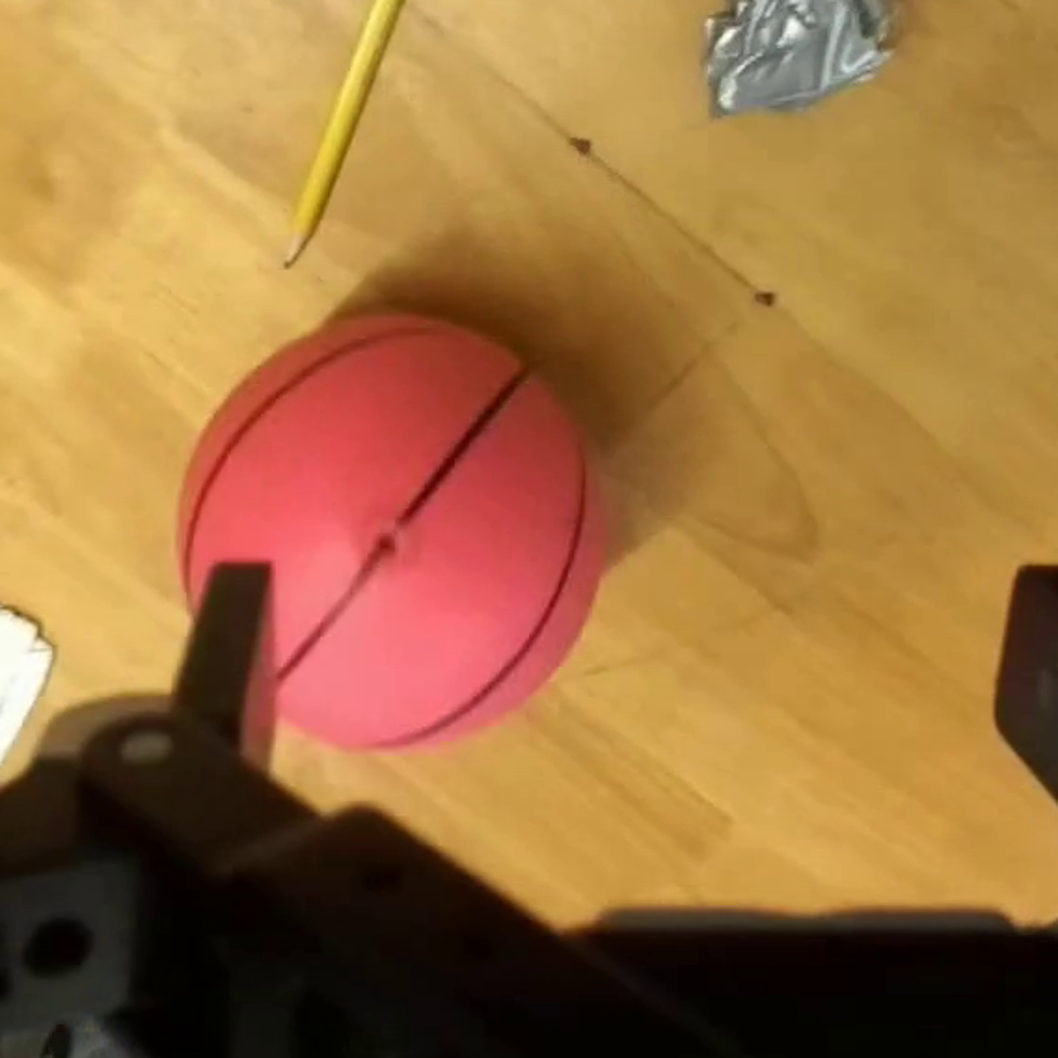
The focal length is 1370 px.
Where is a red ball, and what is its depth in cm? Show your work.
Location: (392, 453)
Endpoints: (263, 367), (529, 693)
Apparent span = √((529 − 263)² + (693 − 367)²) = 421 px
Real span ≈ 10.5 cm
Depth = focal length × real span ÷ apparent span = 1370 × 10.5 ÷ 421 = 34.2 cm
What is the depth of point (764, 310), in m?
0.390
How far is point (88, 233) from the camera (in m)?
0.437
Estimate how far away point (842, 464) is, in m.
0.408
